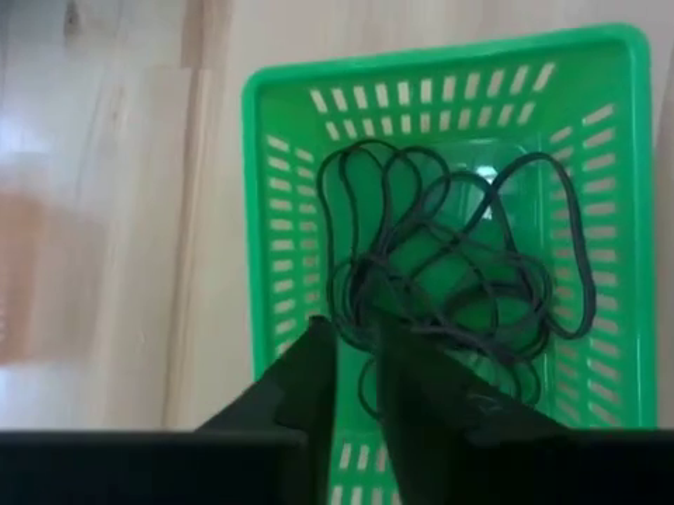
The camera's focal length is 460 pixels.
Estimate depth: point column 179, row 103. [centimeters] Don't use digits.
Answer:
twenty-one centimetres
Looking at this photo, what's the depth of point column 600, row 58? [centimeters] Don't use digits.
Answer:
thirteen centimetres
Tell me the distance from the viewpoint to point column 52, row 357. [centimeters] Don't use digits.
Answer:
twenty-two centimetres
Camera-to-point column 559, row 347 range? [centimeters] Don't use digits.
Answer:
seventeen centimetres
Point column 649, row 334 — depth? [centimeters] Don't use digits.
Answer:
twelve centimetres
